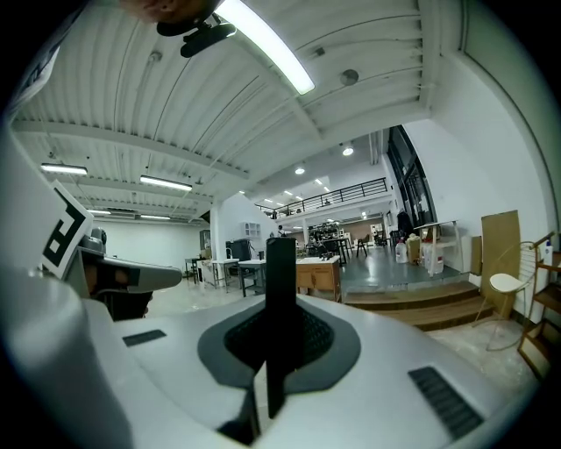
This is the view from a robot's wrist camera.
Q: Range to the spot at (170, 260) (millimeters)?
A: 4381mm
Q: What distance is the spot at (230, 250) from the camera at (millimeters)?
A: 3580mm
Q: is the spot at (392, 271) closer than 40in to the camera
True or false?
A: false
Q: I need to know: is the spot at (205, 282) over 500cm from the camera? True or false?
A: false
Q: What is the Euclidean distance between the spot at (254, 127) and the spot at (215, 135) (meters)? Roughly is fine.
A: 0.67m
